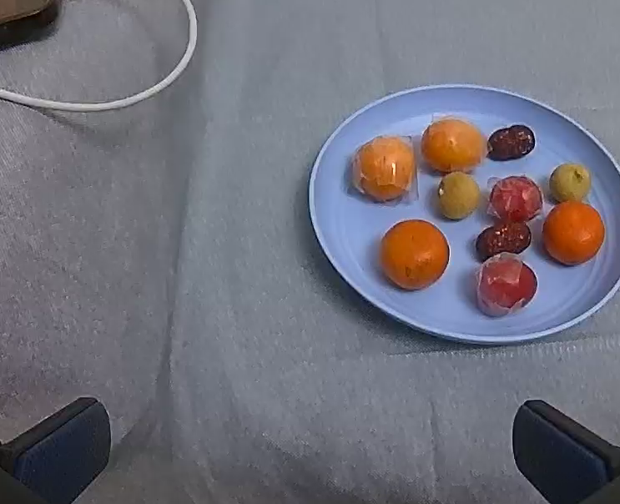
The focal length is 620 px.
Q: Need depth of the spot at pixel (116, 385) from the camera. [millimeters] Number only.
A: 263
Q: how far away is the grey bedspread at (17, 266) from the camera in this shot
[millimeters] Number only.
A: 232
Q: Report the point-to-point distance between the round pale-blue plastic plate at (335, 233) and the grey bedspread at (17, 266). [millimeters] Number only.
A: 187
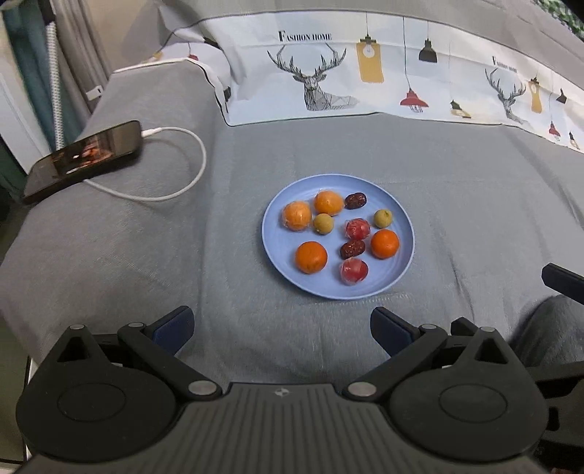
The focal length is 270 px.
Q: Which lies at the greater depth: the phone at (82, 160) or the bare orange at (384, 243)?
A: bare orange
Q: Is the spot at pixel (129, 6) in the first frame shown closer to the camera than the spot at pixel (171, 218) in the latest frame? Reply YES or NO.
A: NO
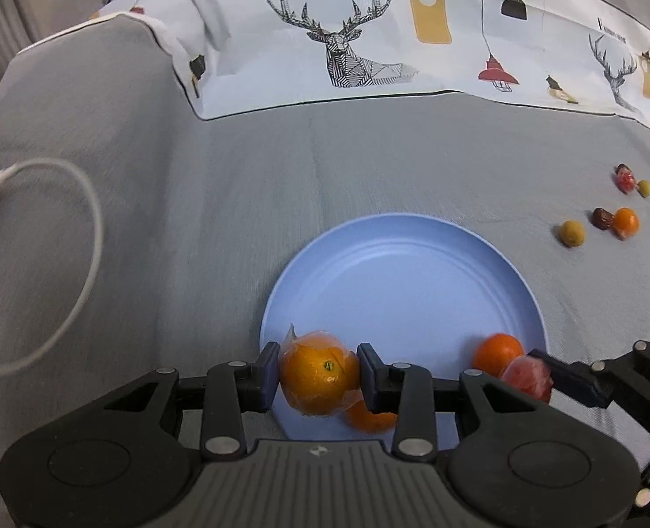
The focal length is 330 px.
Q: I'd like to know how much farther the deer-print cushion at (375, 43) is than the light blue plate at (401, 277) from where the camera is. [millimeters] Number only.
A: 165
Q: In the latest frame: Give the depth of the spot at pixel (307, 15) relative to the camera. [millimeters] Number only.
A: 379
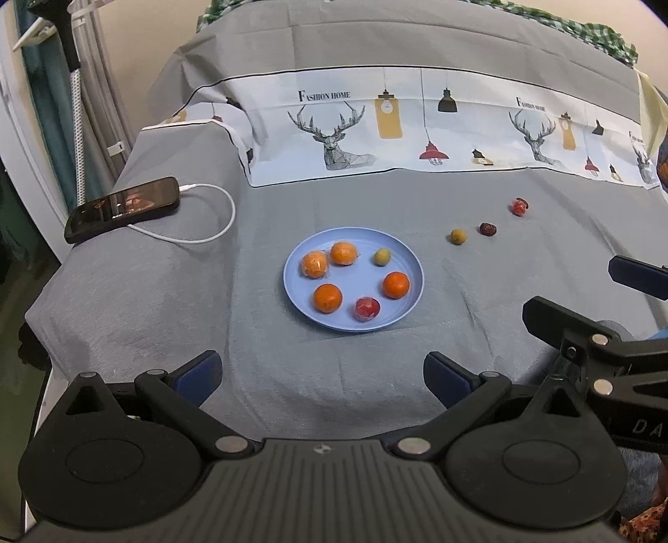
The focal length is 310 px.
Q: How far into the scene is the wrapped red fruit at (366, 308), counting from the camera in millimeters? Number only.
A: 394
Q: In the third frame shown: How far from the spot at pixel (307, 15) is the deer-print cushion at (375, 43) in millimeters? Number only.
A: 109
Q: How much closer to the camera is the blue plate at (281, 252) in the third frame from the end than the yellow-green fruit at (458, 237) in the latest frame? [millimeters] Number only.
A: 153
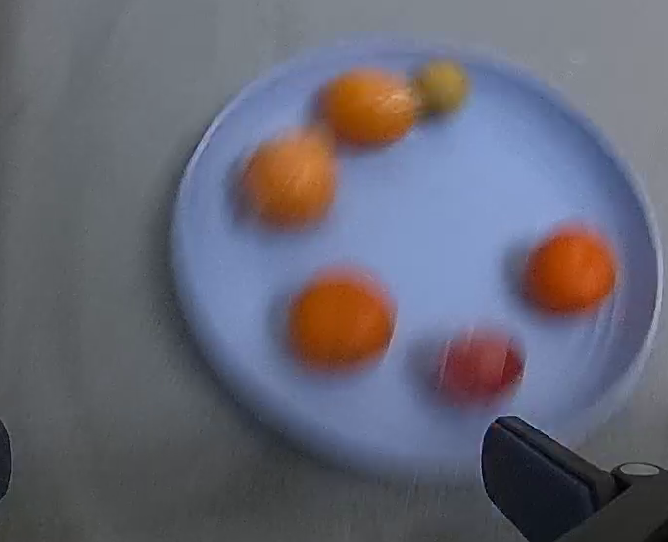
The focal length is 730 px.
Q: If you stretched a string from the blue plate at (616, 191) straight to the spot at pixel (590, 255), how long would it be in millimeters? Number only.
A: 46
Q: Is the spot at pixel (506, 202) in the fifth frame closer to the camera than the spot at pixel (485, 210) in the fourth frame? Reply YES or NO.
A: YES
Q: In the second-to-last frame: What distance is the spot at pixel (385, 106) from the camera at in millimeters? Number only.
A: 690
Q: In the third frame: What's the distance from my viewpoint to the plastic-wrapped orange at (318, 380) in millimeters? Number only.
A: 116
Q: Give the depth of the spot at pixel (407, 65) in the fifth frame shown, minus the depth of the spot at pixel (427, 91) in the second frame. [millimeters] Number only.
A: -218
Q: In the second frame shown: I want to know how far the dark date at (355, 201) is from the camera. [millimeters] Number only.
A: 374
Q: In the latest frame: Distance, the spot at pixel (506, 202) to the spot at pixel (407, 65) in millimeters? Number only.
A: 80
